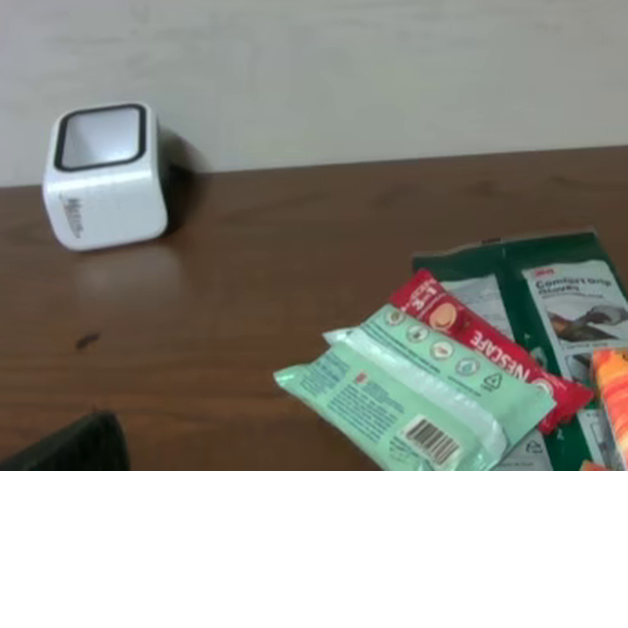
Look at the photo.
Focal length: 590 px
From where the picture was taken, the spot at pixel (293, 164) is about 63.5 centimeters away.
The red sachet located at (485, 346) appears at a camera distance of 32.3 centimeters.
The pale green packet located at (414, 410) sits 28.5 centimeters from the camera.
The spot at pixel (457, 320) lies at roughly 34.6 centimeters from the camera.
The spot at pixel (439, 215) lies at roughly 50.4 centimeters from the camera.
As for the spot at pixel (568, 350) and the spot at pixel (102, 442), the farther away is the spot at pixel (568, 350).
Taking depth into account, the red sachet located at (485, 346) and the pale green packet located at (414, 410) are 6.5 centimeters apart.
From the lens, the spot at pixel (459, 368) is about 29.9 centimeters away.
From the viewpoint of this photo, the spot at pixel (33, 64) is 61.3 centimeters away.
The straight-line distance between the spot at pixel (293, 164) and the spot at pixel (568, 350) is 38.4 centimeters.
